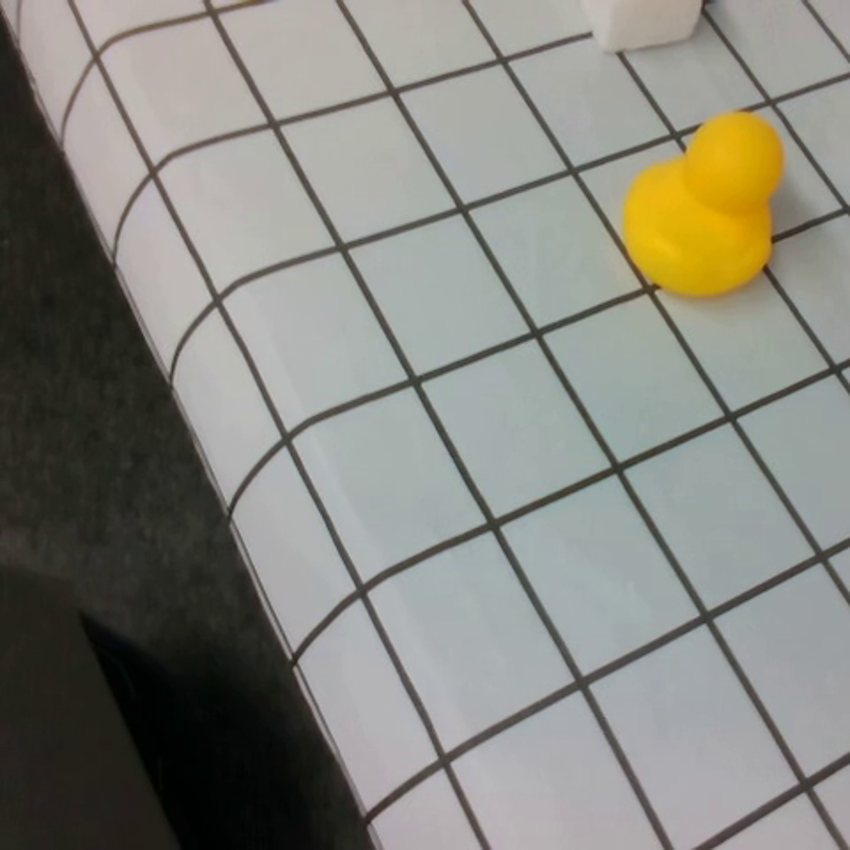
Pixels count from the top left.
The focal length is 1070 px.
For the yellow duck, the width is 2.1 inches.
